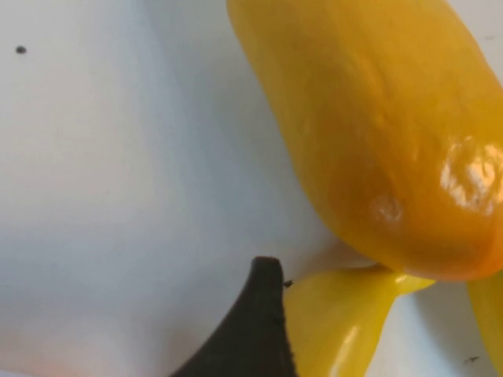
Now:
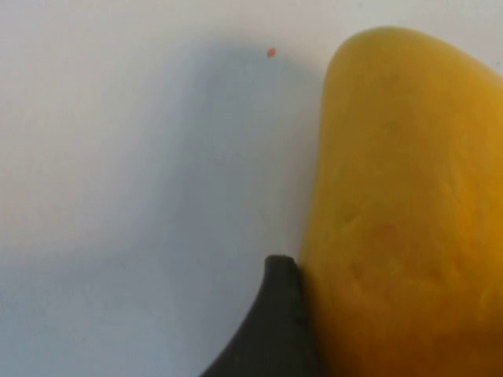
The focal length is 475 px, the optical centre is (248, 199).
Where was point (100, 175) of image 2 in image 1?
[133, 47]
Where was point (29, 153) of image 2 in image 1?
[79, 31]
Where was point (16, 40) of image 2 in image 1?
out of view
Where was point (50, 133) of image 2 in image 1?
[93, 15]
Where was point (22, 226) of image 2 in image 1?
[79, 87]
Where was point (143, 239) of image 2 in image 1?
[169, 96]
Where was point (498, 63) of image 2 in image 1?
out of view
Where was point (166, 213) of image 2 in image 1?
[185, 75]
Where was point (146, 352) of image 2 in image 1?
[178, 179]
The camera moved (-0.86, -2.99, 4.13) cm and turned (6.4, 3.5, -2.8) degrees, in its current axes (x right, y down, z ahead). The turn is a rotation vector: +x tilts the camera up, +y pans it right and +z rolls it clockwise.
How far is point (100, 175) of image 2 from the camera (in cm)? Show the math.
Same point in image 1: (133, 47)
Lens distortion: small
Corrected for the turn = (133, 47) rotated by (-6.4, -3.5, 2.8) degrees = (112, 96)
Shift in y = 96 - 175 = -79 px
Pixels from centre = 96 - 199 = -103 px
Depth = (focal length * move down - pixels from centre * move ahead) / shift = (475 * (-2.99) - (-103) * 4.13) / (-79) = (-1420.25 - (-425.39)) / (-79) = -994.86 / (-79) = 12.6 cm
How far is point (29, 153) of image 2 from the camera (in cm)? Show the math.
Same point in image 1: (79, 31)
Lens distortion: small
Corrected for the turn = (79, 31) rotated by (-6.4, -3.5, 2.8) degrees = (59, 77)
Shift in y = 77 - 153 = -76 px
Pixels from centre = 77 - 199 = -122 px
Depth = (focal length * move down - pixels from centre * move ahead) / shift = (475 * (-2.99) - (-122) * 4.13) / (-76) = (-1420.25 - (-503.86)) / (-76) = -916.39 / (-76) = 12.1 cm
